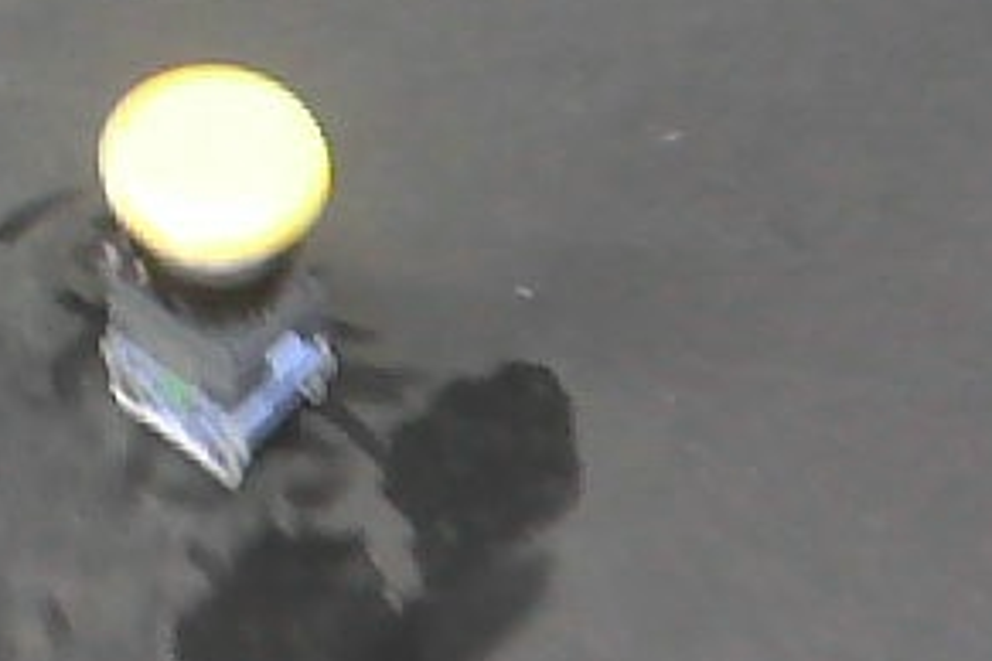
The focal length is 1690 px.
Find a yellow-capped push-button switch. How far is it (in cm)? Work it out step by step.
Location: (213, 161)
Endpoints: (136, 88), (295, 247)
Size in the image = √((295 − 136)² + (247 − 88)²) = 225 px
True size ≈ 4.0 cm
Depth = focal length × true size / size in the image = 1690 × 4.0 / 225 = 30.0 cm
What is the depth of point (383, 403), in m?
0.353
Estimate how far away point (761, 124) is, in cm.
39.9
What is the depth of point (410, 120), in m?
0.397
